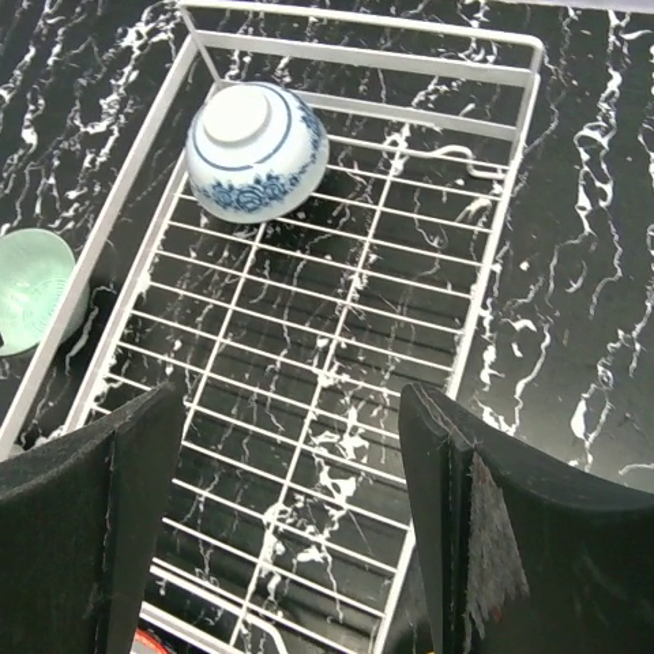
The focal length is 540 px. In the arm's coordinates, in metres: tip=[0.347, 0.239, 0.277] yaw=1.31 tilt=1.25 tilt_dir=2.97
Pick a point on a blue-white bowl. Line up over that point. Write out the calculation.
Blue-white bowl: at (256, 146)
Where the gripper would land: (383, 473)
Error right in the image: about -0.071 m
Error up in the image: about 0.219 m
Image right, in the arm's axes = (cos(yaw), sin(yaw)) = (cos(1.31), sin(1.31)) = (0.258, 0.966)
Image up, in the arm's axes = (-sin(yaw), cos(yaw)) = (-0.966, 0.258)
Move = error right * image right + error up * image up = -0.071 * (0.258, 0.966) + 0.219 * (-0.966, 0.258) = (-0.230, -0.012) m
Goal = tip + move = (0.347, 0.239) + (-0.230, -0.012) = (0.117, 0.227) m
Length of the move = sqrt((-0.230)^2 + (-0.012)^2) = 0.230 m
Lined up already (within 0.02 m)? 0.230 >= 0.02, so no
